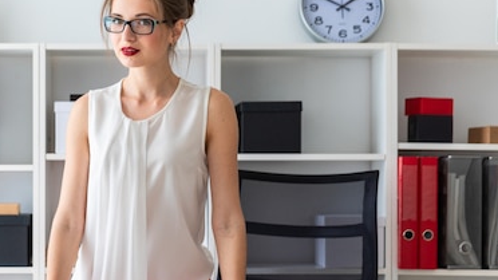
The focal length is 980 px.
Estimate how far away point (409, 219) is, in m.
3.40
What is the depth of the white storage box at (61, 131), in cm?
349.2
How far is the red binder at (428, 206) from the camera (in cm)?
340.2
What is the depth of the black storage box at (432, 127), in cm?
349.8
